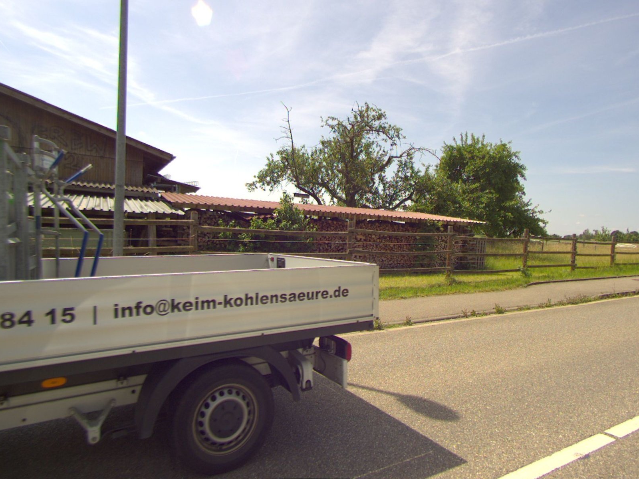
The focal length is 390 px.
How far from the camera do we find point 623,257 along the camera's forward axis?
771 inches

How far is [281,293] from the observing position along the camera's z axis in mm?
2605

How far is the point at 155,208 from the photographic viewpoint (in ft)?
8.80

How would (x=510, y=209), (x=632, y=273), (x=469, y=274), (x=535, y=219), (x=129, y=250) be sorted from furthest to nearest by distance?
1. (x=535, y=219)
2. (x=510, y=209)
3. (x=632, y=273)
4. (x=469, y=274)
5. (x=129, y=250)

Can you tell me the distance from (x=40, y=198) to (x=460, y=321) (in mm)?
6798

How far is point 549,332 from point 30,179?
723 centimetres

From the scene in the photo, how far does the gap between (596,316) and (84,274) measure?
30.5ft

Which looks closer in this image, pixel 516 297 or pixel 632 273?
pixel 516 297

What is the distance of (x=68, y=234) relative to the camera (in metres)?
2.25

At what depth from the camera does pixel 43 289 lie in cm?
211

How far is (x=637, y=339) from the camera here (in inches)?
253

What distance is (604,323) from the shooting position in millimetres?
7436

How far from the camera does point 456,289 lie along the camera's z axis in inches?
423

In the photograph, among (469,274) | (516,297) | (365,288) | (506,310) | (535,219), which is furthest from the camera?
(535,219)

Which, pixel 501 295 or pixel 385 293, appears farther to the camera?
pixel 501 295

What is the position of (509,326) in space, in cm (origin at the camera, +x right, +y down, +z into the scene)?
(335, 148, 701)

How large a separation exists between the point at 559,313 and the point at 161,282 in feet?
28.4

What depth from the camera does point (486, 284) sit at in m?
11.6

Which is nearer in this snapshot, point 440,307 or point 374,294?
point 374,294

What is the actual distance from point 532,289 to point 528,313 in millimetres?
3616

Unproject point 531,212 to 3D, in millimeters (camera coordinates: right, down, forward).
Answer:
(13647, -1673, 25592)

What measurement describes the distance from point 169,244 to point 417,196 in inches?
881

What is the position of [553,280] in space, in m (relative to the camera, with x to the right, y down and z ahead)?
(7.67, 1.29, 13.08)
